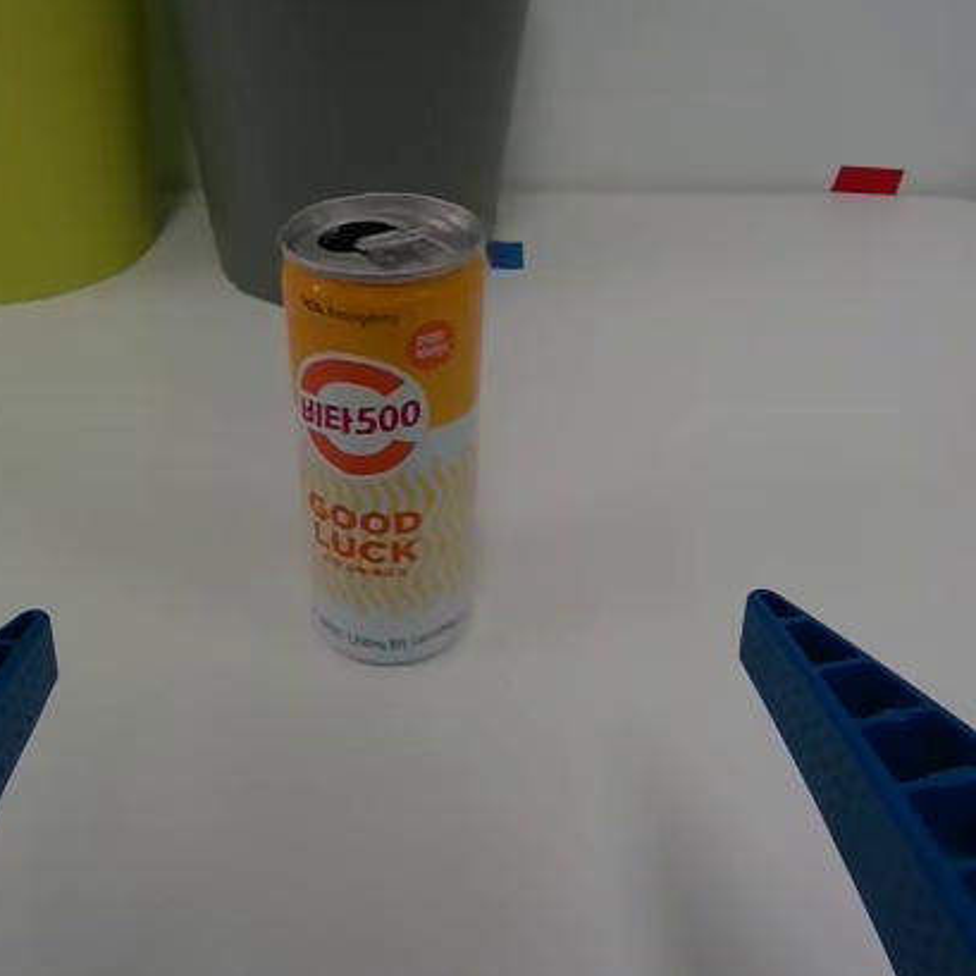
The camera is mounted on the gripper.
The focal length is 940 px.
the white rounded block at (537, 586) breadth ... no white rounded block visible
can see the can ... yes
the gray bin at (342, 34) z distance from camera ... 40 cm
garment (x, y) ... not found
